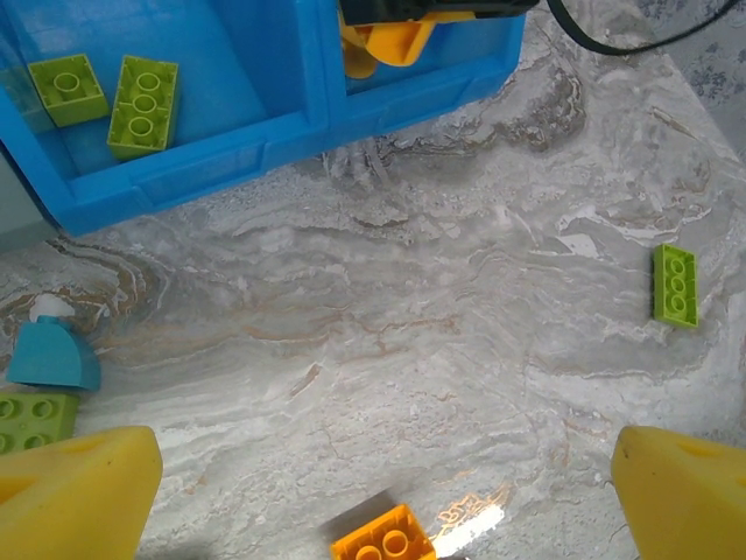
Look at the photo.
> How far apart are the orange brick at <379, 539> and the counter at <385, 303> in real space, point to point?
Somewhere around 5.4 inches.
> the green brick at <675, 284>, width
About 1.5 inches across.
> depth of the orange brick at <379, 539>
Roughly 9.6 inches.
